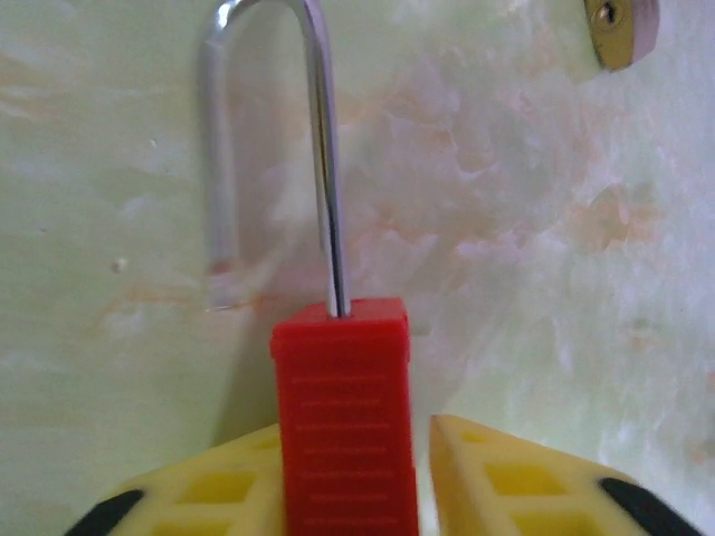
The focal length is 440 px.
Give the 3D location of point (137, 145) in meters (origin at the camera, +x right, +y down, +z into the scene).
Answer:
(-0.040, -0.022, 0.078)

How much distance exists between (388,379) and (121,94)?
6.7 centimetres

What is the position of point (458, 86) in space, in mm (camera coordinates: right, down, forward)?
(31, -58, 138)

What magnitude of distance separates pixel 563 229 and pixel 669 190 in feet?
0.498

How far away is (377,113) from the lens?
0.378 feet

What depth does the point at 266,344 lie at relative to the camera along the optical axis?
93mm

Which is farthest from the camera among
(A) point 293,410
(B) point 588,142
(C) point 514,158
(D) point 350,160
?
(B) point 588,142

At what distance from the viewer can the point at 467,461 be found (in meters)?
0.070

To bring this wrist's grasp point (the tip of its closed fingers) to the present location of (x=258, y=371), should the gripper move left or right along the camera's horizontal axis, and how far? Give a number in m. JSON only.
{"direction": "left", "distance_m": 0.023}

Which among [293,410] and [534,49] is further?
[534,49]

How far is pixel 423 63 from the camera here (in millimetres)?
128

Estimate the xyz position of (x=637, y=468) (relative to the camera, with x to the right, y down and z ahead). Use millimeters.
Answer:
(146, 105, 227)

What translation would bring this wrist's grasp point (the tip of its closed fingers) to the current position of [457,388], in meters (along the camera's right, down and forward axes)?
(0.028, 0.000, 0.040)

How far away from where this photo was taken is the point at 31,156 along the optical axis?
68 millimetres

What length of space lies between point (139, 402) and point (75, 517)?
19 millimetres

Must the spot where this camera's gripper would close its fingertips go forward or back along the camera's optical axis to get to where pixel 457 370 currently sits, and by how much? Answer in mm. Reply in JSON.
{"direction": "forward", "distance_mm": 41}

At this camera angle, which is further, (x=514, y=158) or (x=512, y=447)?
(x=514, y=158)

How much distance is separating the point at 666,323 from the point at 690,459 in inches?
4.06

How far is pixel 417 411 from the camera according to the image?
122 mm

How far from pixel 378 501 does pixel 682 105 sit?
35.1 centimetres

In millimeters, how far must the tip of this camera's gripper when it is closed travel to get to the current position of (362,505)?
25

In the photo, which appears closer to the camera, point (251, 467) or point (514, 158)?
point (251, 467)

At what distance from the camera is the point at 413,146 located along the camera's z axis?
124 millimetres

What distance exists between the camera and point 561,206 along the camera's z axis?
0.180 meters

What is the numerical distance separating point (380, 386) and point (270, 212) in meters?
0.047

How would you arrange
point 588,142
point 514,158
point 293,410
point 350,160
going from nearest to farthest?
point 293,410, point 350,160, point 514,158, point 588,142

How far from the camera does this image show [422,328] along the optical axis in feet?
0.407
